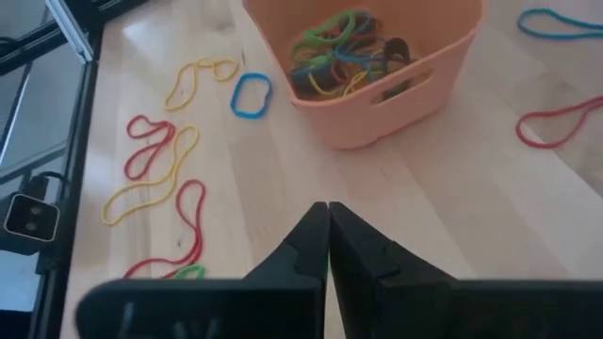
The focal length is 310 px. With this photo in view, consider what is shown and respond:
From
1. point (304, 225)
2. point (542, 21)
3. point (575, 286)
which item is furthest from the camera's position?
point (542, 21)

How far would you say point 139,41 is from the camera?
482 millimetres

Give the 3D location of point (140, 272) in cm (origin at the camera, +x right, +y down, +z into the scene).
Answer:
(-14.0, 9.2, 26.8)

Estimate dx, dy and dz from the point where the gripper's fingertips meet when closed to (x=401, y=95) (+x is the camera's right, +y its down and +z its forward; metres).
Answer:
(0.060, -0.069, 0.104)

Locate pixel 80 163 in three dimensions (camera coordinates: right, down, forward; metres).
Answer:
(-0.271, -0.006, 0.376)

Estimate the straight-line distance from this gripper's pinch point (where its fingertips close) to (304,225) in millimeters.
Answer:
27

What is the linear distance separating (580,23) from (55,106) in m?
0.64

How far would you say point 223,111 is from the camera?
34.1cm

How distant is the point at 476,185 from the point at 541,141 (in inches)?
2.30

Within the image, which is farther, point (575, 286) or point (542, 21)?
point (542, 21)

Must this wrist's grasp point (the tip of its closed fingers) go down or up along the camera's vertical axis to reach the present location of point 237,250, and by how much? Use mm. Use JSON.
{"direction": "down", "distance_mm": 49}

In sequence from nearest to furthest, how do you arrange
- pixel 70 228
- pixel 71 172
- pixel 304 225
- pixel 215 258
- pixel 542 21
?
pixel 304 225 < pixel 215 258 < pixel 542 21 < pixel 70 228 < pixel 71 172

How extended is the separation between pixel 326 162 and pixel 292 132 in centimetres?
5.1

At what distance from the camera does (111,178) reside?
1.121ft

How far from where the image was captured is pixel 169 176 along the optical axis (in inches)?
12.47

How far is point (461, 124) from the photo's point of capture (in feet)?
0.81

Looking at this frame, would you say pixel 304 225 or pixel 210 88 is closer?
pixel 304 225

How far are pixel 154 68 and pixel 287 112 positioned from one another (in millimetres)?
243

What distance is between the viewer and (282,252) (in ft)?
0.22

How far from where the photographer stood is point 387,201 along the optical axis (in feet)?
0.77

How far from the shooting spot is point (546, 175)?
0.687ft

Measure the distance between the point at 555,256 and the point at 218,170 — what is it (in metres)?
0.27

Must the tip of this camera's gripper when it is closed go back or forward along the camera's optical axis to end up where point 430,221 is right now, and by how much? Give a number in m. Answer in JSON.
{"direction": "forward", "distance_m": 0.108}

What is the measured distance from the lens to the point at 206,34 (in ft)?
1.42

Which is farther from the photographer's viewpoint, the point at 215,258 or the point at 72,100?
the point at 72,100

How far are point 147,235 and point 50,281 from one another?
0.343 feet

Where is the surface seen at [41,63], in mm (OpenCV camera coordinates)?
(-468, -190, 551)
